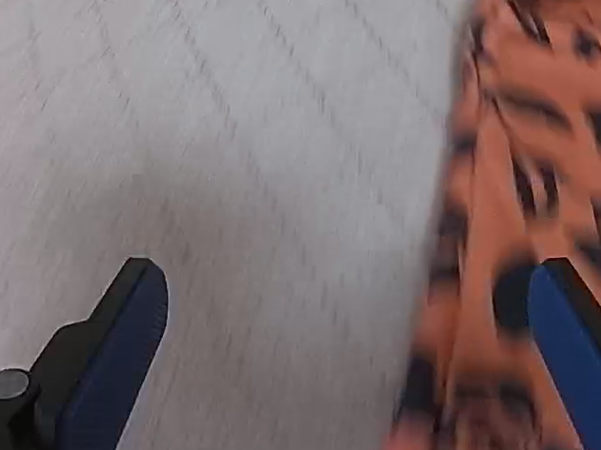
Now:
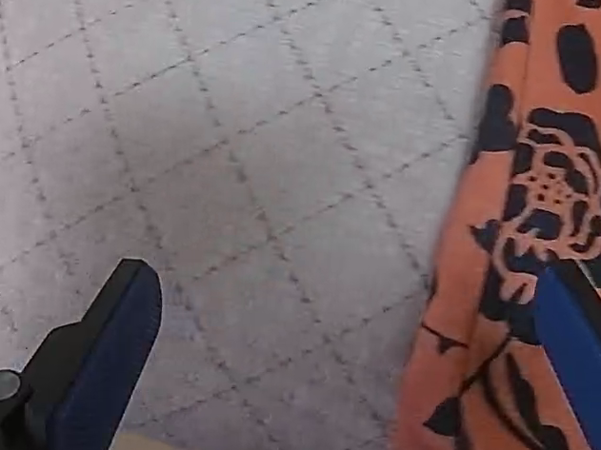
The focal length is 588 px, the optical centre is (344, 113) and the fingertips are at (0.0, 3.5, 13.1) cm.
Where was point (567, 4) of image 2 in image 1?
[510, 225]
